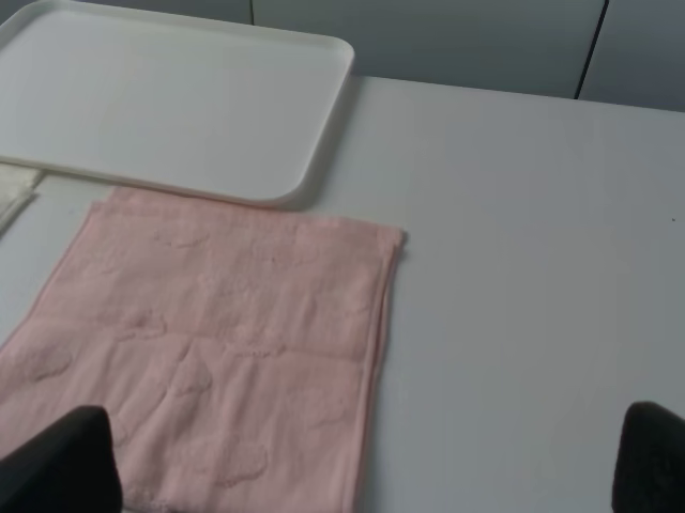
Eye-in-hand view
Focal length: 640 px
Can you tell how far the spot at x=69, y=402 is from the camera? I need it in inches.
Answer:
That's 16.0 in.
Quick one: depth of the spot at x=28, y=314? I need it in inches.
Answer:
The camera is 17.8 in from the spot at x=28, y=314.
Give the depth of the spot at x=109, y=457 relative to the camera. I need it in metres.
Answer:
The spot at x=109, y=457 sits about 0.116 m away.
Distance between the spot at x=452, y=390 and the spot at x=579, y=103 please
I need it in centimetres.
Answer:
Close to 35.9 cm.
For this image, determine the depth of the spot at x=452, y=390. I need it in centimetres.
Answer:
Maybe 41.9 cm.
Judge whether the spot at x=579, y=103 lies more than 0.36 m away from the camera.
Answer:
yep
